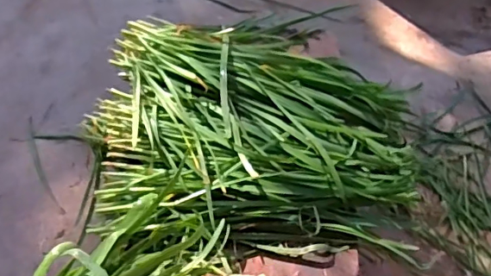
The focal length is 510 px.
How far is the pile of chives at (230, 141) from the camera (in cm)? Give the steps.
Edge pixels: (85, 126), (408, 126)
Actual span ≈ 41.2 cm
Apparent span = 408 − 85 = 323 px
Depth = focal length × actual span / apparent span = 510 × 41.2 / 323 = 65.1 cm
